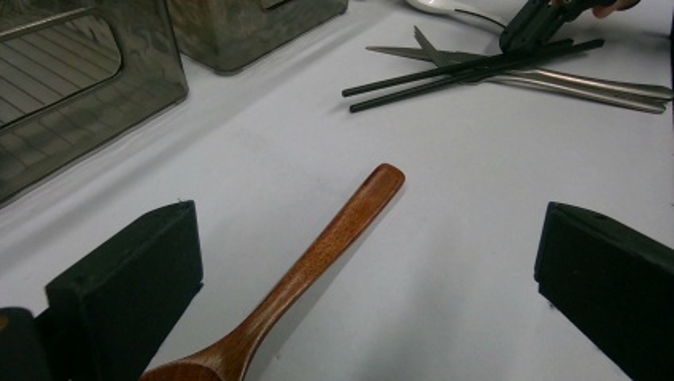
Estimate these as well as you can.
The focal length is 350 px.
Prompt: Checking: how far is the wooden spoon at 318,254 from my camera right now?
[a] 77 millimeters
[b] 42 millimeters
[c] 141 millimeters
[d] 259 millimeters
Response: [c]

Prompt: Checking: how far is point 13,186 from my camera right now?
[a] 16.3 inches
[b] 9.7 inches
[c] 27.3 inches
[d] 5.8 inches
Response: [d]

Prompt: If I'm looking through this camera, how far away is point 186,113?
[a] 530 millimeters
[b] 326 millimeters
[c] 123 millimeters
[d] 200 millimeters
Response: [d]

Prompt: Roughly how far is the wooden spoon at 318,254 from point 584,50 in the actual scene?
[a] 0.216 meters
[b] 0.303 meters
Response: [b]

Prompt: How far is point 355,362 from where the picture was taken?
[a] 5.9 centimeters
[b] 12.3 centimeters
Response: [b]

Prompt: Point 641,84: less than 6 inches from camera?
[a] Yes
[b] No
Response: [b]

